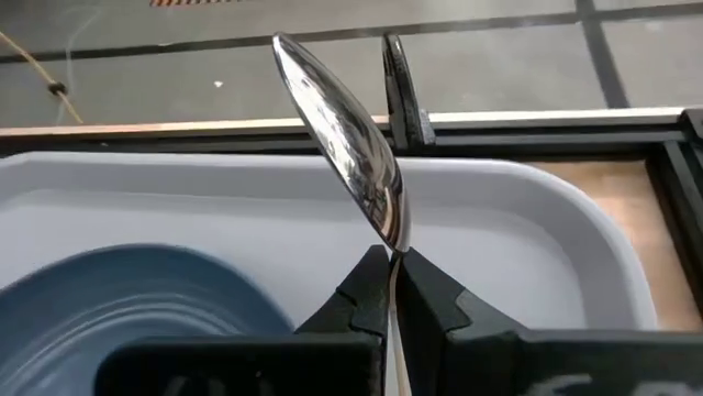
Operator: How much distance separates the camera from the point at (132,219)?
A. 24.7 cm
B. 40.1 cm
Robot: A.
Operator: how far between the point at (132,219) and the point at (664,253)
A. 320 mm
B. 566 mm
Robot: A.
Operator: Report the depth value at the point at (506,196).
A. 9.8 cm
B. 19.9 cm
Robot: B.
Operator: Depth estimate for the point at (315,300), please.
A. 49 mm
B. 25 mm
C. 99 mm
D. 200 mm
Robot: D.
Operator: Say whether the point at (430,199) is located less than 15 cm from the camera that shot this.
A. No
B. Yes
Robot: A.
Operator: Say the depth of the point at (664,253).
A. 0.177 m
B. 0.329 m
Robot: A.
